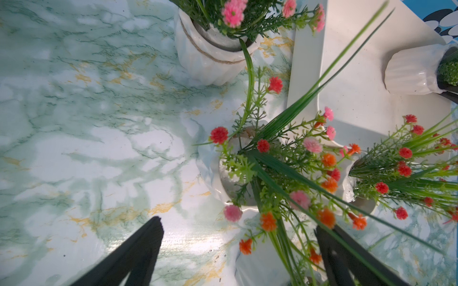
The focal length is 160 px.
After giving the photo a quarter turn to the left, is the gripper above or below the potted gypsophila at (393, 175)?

below

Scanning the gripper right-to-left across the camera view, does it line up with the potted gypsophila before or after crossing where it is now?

before

